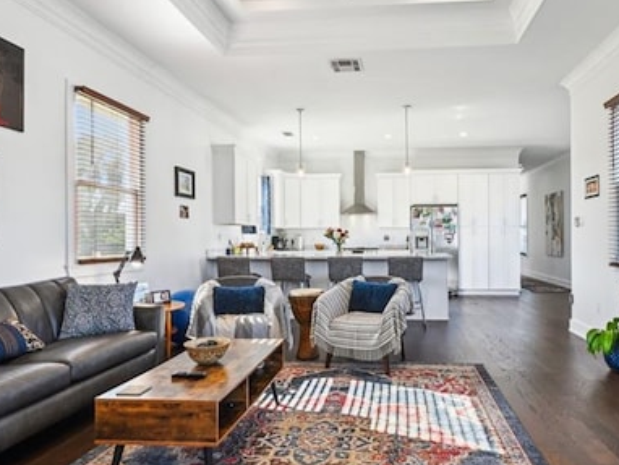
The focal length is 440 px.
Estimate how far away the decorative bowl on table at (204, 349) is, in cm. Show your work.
Edge pixels: (184, 348), (230, 344)
True size ≈ 24.8 cm
Apparent size = √((230 - 184)² + (348 - 344)²) = 46 px
Distance = focal length · true size / apparent size = 440 · 24.8 / 46 = 237.2 cm
